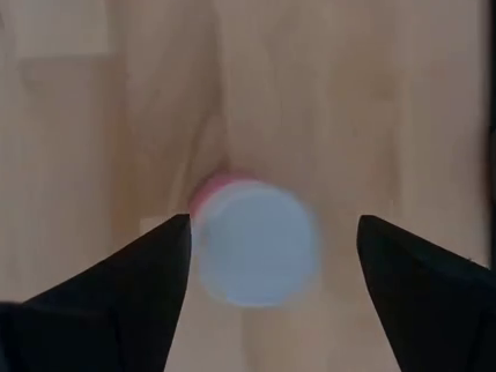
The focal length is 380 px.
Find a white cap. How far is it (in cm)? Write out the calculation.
Position in the image: (257, 246)
Endpoints: (254, 178), (254, 306)
Size in pixels = 306 - 178 = 128 px
True size ≈ 4.0 cm
Depth = focal length × true size / size in pixels = 380 × 4.0 / 128 = 11.9 cm
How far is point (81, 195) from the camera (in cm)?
17.8
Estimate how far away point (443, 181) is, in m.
0.212
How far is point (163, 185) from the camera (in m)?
0.184
